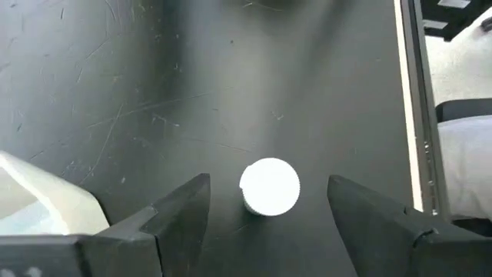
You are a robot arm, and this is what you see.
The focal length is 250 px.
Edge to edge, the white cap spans 2.7 cm.
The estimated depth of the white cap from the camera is 11.1 cm.
